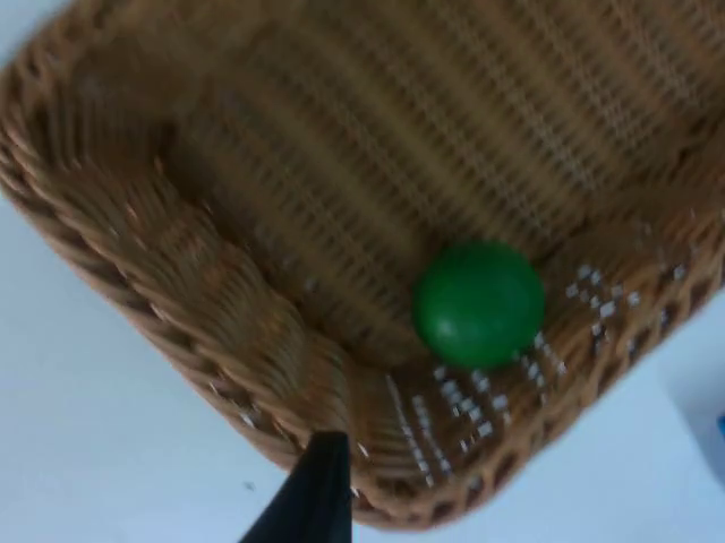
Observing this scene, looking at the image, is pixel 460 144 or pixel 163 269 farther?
pixel 460 144

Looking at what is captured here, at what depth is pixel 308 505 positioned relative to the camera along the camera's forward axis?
0.272ft

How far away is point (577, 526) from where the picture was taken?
280 mm

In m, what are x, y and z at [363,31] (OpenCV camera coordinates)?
(-0.001, -0.089, 0.245)

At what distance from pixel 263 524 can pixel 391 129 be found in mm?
189

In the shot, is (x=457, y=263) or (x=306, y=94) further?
(x=306, y=94)

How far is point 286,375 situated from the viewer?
0.735 ft

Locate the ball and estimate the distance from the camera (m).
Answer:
(478,304), 0.217 m

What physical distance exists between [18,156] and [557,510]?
0.230 metres

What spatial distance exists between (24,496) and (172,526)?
58 millimetres

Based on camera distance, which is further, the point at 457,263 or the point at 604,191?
the point at 604,191

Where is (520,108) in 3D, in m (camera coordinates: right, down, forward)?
(0.055, -0.063, 0.249)

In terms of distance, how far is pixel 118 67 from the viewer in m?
0.214

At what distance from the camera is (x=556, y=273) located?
0.246 m

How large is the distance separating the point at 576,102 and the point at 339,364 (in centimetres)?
12.7

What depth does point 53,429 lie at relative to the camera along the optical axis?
26.8 centimetres

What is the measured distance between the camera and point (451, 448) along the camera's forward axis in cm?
22.0

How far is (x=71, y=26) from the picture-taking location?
192 millimetres

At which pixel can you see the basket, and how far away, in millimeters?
[205, 283], 229 millimeters
